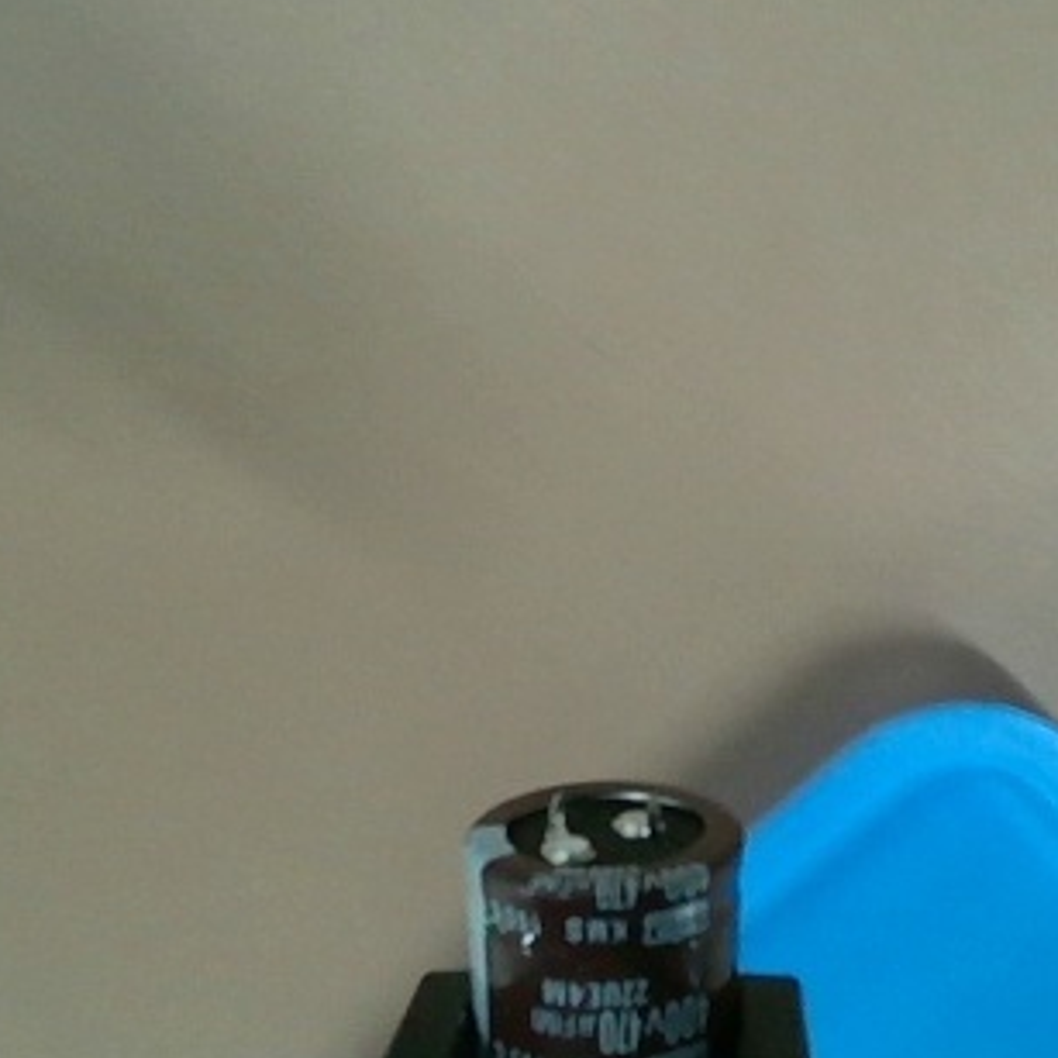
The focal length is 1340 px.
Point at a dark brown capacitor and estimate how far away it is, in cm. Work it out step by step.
Position in the image: (601, 1028)
Endpoints: (480, 1030), (735, 1030)
Size in pixels = 735 - 480 = 255 px
Physical size ≈ 2.7 cm
Distance from the camera = focal length × physical size / size in pixels = 1340 × 2.7 / 255 = 14.2 cm
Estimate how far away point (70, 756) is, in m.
0.35
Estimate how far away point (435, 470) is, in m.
0.32
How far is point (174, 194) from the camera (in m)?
0.30
